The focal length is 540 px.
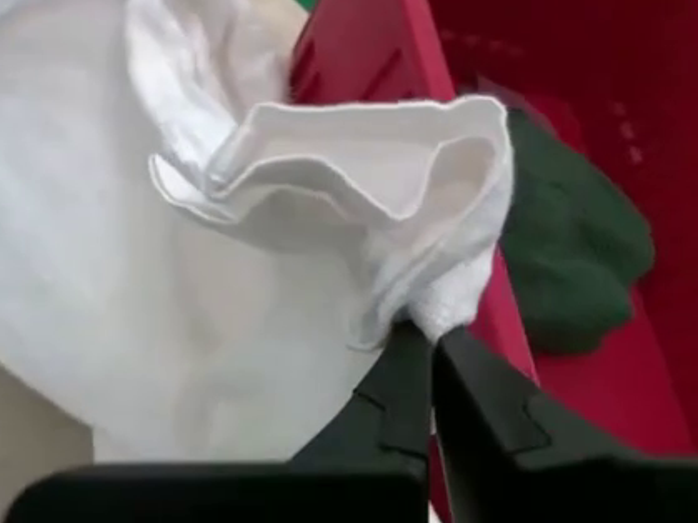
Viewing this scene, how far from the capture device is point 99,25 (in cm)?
37.3

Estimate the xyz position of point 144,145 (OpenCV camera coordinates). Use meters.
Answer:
(-0.134, -0.076, 0.360)

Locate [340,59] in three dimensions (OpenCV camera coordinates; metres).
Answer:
(-0.006, -0.152, 0.408)

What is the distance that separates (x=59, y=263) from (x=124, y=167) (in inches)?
2.95

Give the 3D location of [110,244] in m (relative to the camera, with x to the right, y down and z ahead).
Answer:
(-0.147, -0.011, 0.339)

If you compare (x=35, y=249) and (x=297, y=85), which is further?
(x=297, y=85)

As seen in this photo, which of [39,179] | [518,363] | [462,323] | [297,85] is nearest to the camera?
[462,323]

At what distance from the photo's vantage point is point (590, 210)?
1.577ft

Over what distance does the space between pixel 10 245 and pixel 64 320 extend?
0.054 meters

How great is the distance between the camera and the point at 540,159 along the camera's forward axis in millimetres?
474

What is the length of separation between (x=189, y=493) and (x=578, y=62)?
0.693 m

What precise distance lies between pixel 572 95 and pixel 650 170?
0.135m

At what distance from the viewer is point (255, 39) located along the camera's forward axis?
45.8 centimetres

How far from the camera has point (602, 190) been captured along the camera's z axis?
0.511 metres

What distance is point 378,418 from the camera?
67 millimetres

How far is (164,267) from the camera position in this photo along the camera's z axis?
1.112ft

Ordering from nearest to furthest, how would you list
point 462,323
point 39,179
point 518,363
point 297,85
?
point 462,323 → point 518,363 → point 39,179 → point 297,85

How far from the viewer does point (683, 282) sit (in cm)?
55.5

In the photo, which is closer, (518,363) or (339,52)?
(518,363)

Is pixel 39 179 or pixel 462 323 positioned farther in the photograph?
pixel 39 179

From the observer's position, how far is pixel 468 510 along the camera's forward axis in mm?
71

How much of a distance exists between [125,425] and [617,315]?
1.256ft

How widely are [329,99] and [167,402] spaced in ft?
0.814
